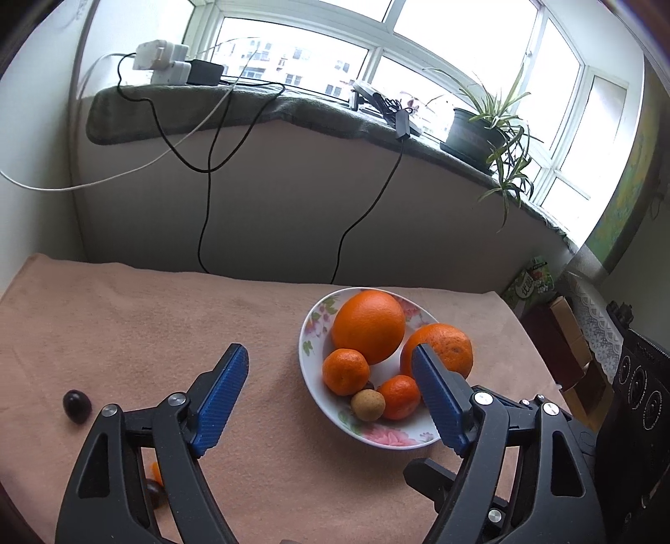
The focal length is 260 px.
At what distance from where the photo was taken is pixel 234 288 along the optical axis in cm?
27.0

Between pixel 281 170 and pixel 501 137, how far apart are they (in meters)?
0.412

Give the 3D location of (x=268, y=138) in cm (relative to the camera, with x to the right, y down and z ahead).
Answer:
(-8.3, -19.0, 30.6)

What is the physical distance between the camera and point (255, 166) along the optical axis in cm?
32.5

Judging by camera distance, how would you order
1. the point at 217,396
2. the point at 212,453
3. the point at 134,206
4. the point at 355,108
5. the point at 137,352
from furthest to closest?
the point at 355,108
the point at 134,206
the point at 137,352
the point at 212,453
the point at 217,396

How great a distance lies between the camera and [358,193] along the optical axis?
396 mm

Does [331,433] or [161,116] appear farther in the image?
[161,116]

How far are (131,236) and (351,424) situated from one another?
0.433 meters

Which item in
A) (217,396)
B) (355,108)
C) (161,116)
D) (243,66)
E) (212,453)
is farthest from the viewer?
(243,66)

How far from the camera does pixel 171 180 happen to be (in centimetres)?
30.2

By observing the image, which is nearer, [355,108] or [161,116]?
[161,116]

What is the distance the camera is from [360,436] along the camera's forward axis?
0.159m

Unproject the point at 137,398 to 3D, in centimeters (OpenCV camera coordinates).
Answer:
(-15.5, 9.6, 14.7)

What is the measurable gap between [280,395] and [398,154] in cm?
37.2

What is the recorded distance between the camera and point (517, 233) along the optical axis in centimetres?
57.4

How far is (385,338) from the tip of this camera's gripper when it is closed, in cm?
9.5

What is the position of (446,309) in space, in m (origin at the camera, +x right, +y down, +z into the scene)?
(0.177, 0.048, 0.362)

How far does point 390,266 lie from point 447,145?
12.41 inches

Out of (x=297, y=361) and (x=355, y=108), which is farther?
(x=355, y=108)

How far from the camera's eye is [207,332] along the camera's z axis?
0.716 feet

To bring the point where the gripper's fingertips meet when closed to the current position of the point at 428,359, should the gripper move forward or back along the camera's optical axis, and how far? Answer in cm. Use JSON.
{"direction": "back", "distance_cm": 3.1}

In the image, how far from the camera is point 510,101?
370 millimetres

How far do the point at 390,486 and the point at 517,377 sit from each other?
27.4 cm

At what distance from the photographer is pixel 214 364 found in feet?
0.653

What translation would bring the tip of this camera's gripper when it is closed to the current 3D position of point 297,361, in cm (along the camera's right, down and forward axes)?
(-2.9, 4.2, 9.8)

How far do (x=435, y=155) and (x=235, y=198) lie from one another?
0.337m

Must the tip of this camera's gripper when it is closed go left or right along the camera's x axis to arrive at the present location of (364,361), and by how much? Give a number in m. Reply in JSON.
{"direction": "right", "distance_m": 0.028}
